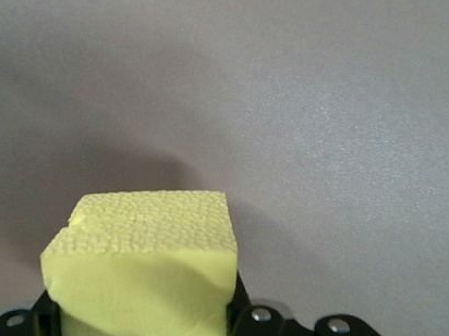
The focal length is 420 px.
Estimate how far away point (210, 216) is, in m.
0.14
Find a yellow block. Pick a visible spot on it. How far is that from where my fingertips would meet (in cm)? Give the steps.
Where the fingertips would meet: pixel (150, 274), depth ≈ 16.4 cm
Yellow block: pixel (140, 269), depth ≈ 11.5 cm
Ahead = object depth − fingertip depth = 11.5 − 16.4 = -4.9 cm
Right of the fingertips ≈ 0.0 cm
Down from the fingertips ≈ -1.9 cm
Straight-line distance = √(ahead² + right² + down²) = √((-4.9)² + 0.0² + (-1.9)²) = 5.3 cm
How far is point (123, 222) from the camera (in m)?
0.13
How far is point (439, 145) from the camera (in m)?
0.20
